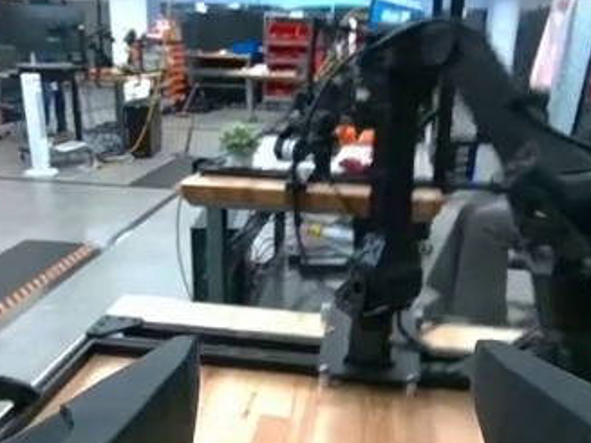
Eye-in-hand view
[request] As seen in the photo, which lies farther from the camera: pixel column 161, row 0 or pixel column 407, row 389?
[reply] Pixel column 161, row 0.
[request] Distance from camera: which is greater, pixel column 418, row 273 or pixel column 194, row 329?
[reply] Pixel column 194, row 329.
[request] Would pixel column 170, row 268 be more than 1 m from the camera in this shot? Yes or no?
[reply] Yes.
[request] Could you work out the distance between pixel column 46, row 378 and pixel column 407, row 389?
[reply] 0.43 m.
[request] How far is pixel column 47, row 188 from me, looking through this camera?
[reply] 4.68 m.
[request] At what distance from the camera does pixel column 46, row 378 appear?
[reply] 0.67 m.
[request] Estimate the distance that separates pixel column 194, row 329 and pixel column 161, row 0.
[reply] 5.14 m.
